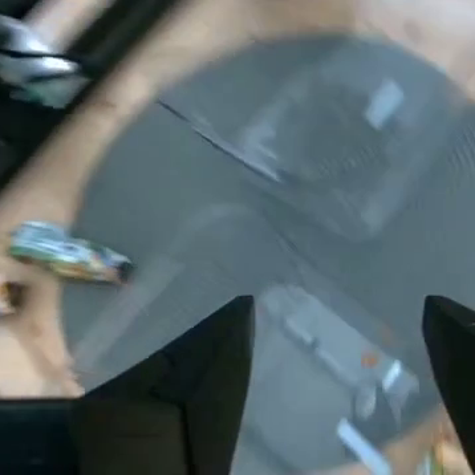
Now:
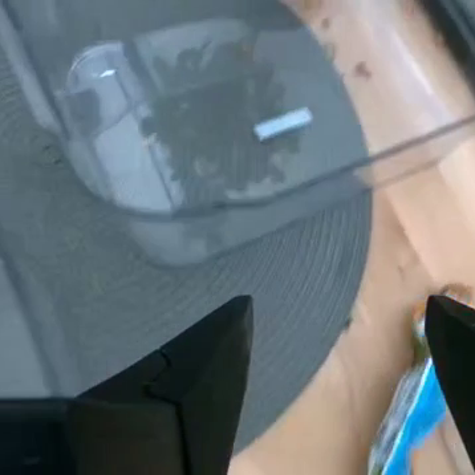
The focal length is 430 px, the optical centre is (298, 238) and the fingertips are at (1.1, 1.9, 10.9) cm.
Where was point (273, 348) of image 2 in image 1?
out of view
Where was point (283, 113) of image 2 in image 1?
[371, 97]
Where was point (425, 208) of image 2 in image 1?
out of view
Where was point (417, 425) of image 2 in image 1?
out of view
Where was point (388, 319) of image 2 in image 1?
out of view
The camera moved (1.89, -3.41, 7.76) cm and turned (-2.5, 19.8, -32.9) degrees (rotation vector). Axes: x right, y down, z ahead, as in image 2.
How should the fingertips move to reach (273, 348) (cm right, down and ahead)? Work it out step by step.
In image 1: out of view, so can't triangulate
Depth by eye ≈ 22.9 cm
Right of the camera = (x − centre x) × depth / focal length = (273 − 298) × 22.9 / 430 = -1.3 cm
Down from the camera = (y − centre y) × depth / focal length = (348 − 238) × 22.9 / 430 = 5.9 cm
From the fingertips = (right, down, depth) − fingertips = (-1.3, 5.9, 22.9) − (1.1, 1.9, 10.9) = (-2.4, 4.0, 12.0) cm
If I closed now, would that point be between the fingertips? no
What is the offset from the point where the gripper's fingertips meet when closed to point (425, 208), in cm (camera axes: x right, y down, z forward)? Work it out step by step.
In image 1: out of view, so can't triangulate
Depth by eye ≈ 28.2 cm
Right of the camera = (x − centre x) × depth / focal length = (425 − 298) × 28.2 / 430 = 8.3 cm
Down from the camera = (y − centre y) × depth / focal length = (208 − 238) × 28.2 / 430 = -2.0 cm
From the fingertips = (right, down, depth) − fingertips = (8.3, -2.0, 28.2) − (1.1, 1.9, 10.9) = (7.2, -3.9, 17.3) cm
If I closed now, would that point be between the fingertips? no
